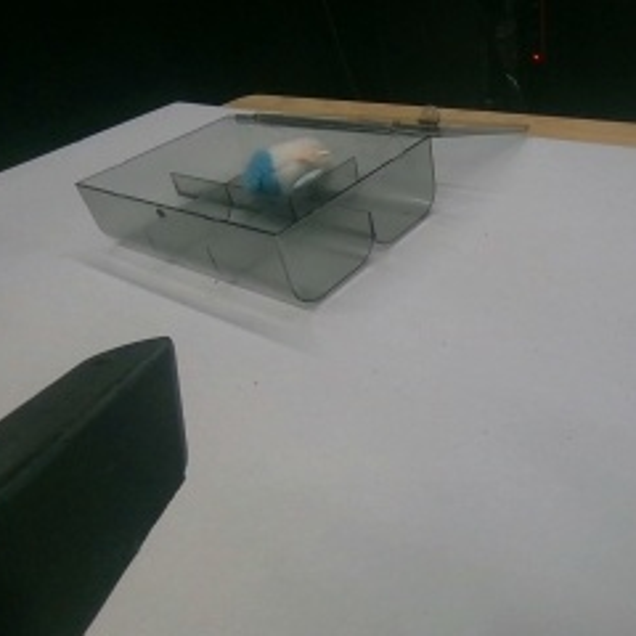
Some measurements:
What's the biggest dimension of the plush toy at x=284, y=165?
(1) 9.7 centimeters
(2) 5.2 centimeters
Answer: (2)
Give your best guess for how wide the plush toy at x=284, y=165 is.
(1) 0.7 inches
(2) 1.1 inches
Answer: (2)
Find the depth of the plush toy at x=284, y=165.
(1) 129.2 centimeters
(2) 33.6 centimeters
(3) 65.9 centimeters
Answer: (2)
